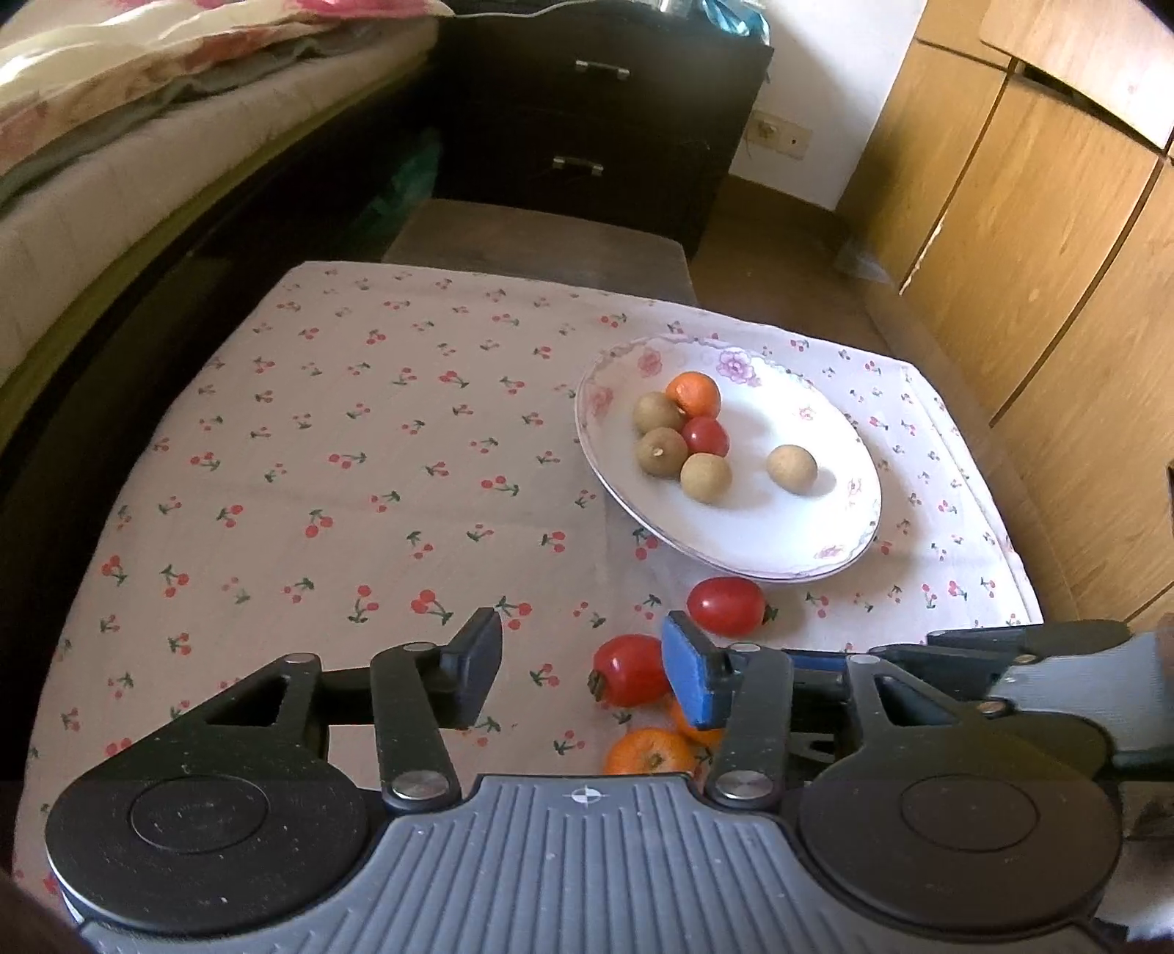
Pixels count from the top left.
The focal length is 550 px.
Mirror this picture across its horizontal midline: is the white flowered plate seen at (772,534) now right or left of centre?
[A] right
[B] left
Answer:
[A]
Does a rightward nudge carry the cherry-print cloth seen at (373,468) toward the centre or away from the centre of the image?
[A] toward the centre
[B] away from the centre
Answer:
[A]
